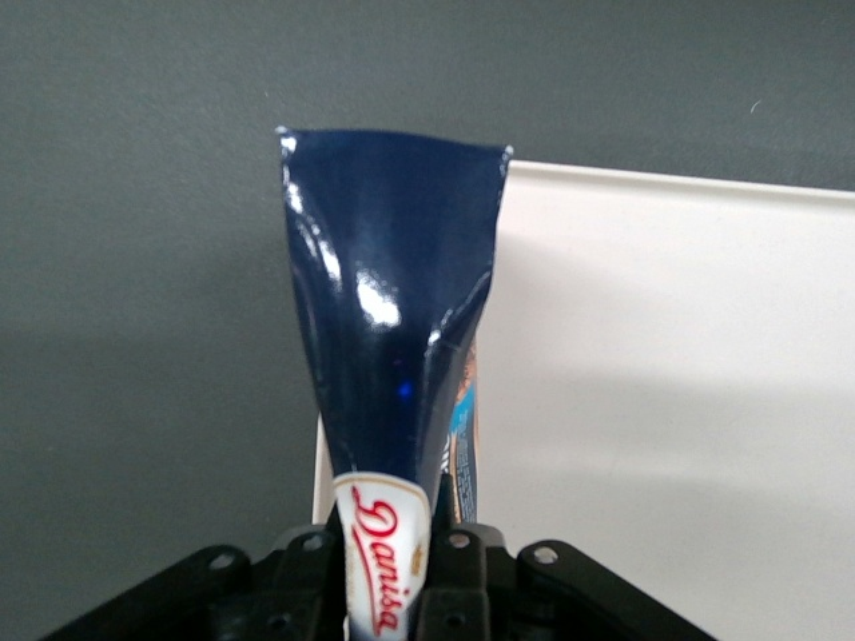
Question: In the left-right direction, how far is the pale tray seen at (x=669, y=399) from the fingers?
Answer: 121 mm to the right

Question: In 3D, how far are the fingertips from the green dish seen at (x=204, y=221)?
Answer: I can't answer that: there isn't a green dish in the photo.

